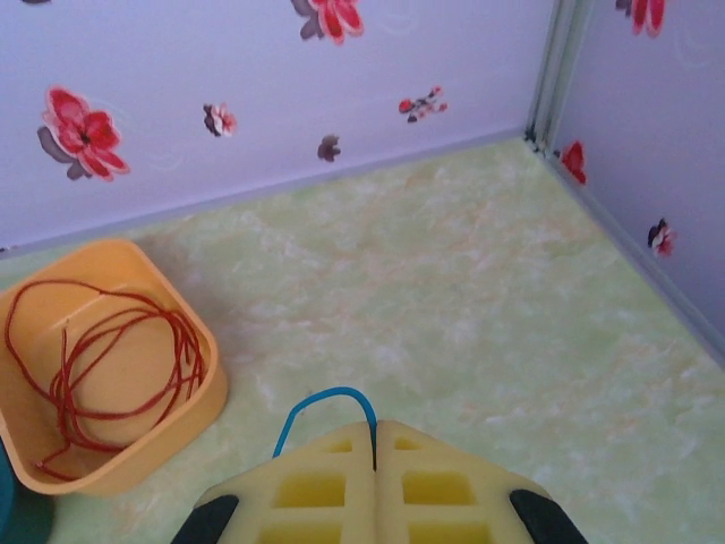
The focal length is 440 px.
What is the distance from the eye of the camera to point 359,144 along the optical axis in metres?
0.61

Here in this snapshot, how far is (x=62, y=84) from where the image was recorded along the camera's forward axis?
0.47 m

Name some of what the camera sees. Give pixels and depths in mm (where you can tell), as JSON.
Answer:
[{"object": "red cable", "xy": [67, 391]}, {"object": "blue cable", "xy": [327, 393]}, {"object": "orange tub", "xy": [219, 380], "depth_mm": 369}]

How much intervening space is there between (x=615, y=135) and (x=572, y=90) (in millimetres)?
96

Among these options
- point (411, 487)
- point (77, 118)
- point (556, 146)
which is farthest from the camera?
point (556, 146)

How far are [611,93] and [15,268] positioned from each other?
0.76m

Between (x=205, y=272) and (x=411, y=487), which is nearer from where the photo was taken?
(x=411, y=487)

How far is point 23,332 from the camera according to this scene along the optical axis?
1.454 ft

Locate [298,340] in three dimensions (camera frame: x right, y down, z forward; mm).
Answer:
(-67, 67, 441)

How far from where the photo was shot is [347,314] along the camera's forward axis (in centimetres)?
45.6

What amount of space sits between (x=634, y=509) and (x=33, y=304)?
1.873 feet

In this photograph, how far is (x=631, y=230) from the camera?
54.5 centimetres

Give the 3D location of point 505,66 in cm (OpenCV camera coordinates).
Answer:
(18.6, -27.4, 58.2)

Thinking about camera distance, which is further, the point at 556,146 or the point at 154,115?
the point at 556,146

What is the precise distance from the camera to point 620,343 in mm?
407

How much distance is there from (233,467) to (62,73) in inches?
17.26

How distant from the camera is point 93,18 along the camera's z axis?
1.424ft

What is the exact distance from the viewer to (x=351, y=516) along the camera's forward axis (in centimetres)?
5.9
